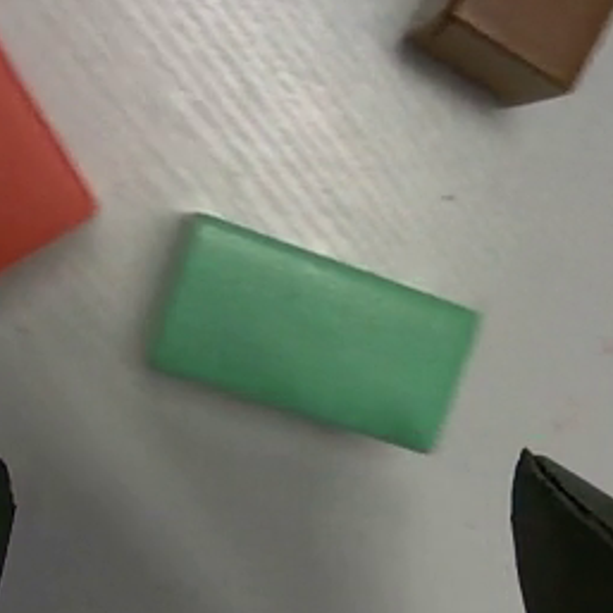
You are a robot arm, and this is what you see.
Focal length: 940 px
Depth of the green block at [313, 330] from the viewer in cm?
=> It's about 17.4 centimeters away.
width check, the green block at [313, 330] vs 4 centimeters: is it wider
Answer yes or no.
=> no
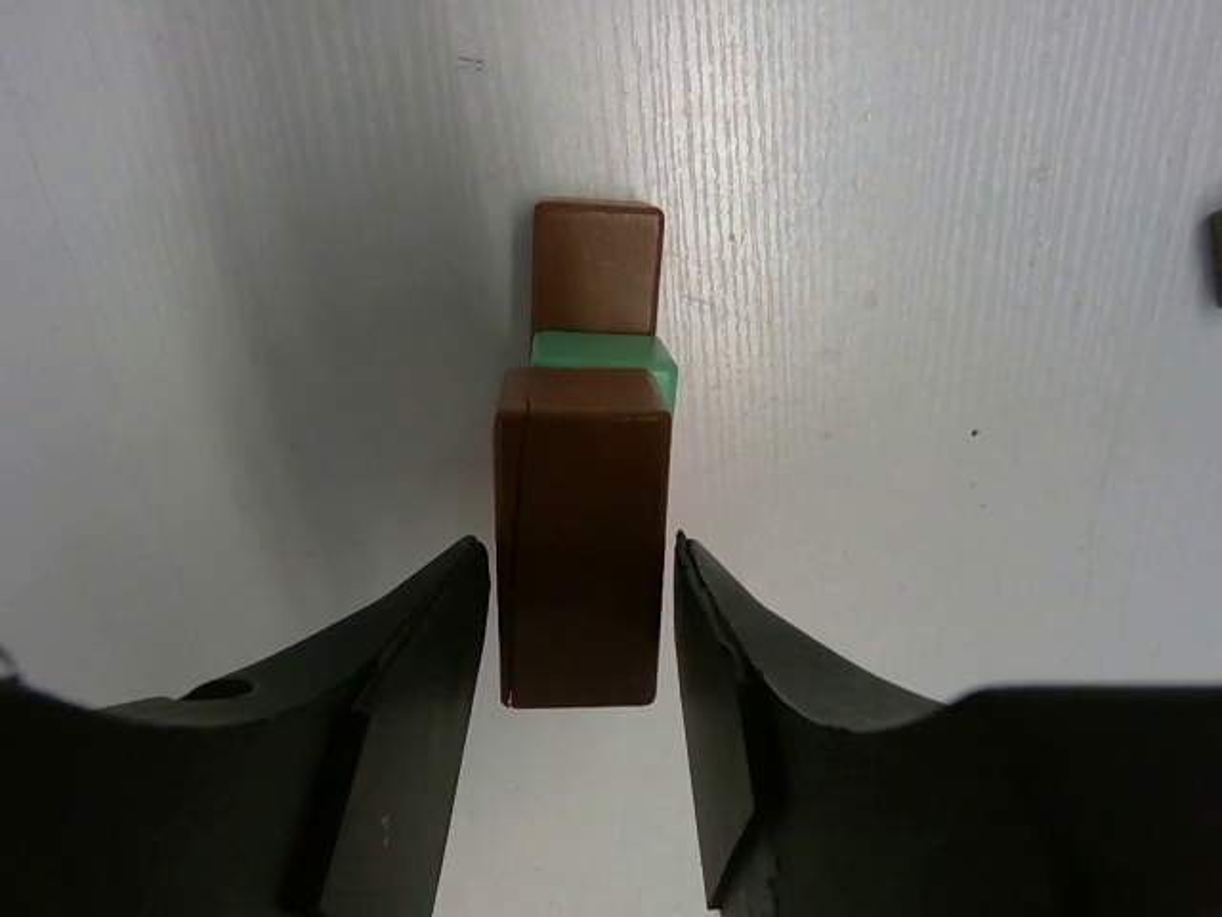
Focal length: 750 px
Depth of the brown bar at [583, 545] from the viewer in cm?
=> It's about 13.5 centimeters away.
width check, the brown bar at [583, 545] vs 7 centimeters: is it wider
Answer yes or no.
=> no
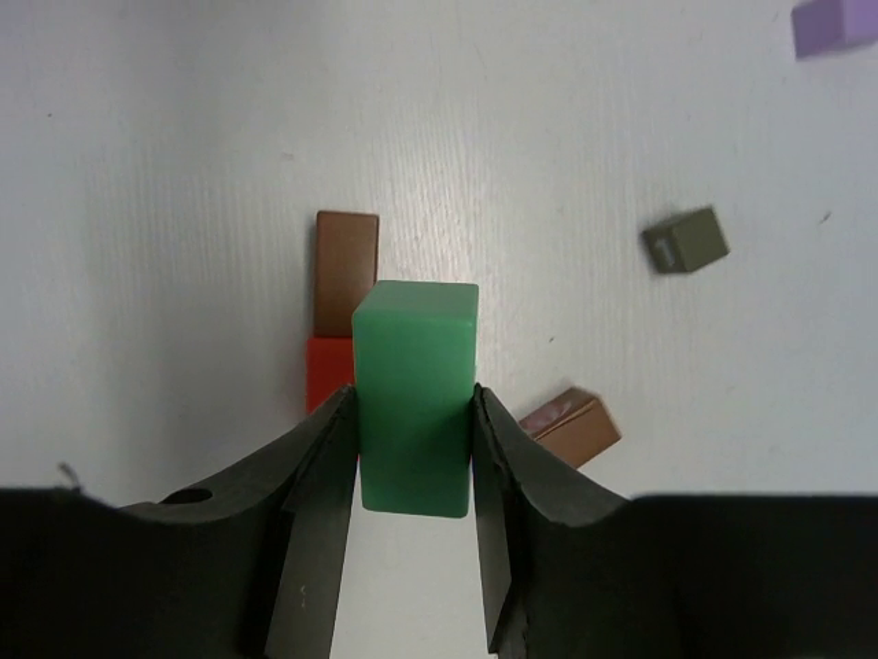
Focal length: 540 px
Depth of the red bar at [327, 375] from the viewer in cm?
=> It's about 25.9 centimeters away.
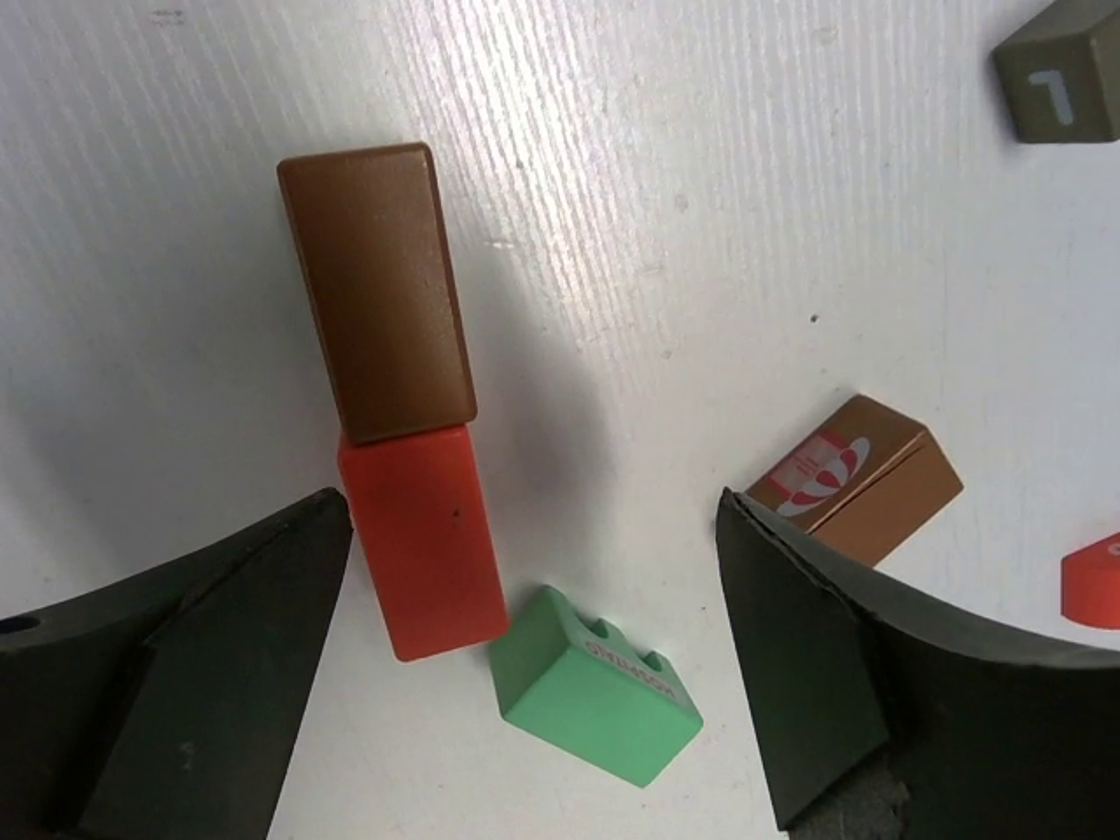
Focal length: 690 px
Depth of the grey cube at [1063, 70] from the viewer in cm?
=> It's about 17.0 centimeters away.
